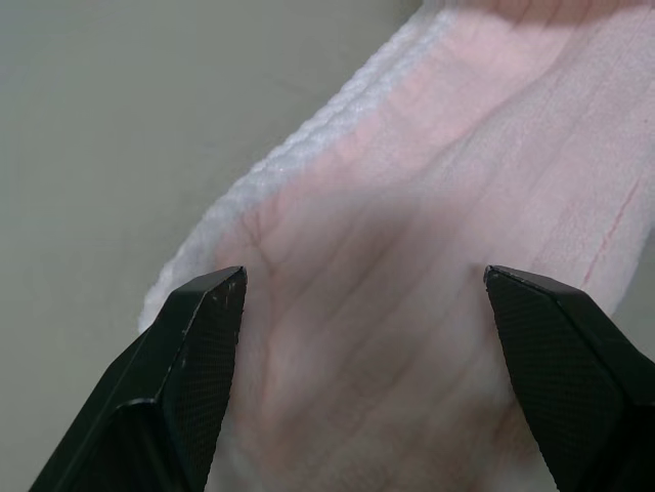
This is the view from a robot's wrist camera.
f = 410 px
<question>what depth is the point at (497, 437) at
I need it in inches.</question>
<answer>The camera is 3.3 inches from the point at (497, 437).</answer>
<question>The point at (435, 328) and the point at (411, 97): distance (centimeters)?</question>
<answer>It comes to 8.3 centimeters.</answer>
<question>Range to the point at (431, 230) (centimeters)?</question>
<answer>Around 11.1 centimeters.</answer>
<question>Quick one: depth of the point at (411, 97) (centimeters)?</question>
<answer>The depth is 14.0 centimeters.</answer>
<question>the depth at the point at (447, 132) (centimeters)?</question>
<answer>13.0 centimeters or so.</answer>
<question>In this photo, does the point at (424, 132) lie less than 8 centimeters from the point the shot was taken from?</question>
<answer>no</answer>
